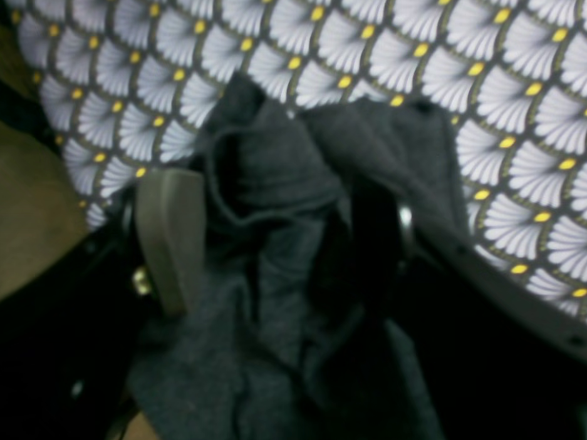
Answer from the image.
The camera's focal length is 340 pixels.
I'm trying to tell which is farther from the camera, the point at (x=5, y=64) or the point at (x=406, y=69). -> the point at (x=5, y=64)
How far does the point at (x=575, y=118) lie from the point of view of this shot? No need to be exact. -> 6 inches
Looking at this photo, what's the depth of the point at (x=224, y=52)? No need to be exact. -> 7 inches
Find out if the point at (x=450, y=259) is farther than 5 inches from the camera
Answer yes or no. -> no
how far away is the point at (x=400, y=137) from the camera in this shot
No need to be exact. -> 6 inches
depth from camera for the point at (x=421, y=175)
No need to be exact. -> 6 inches
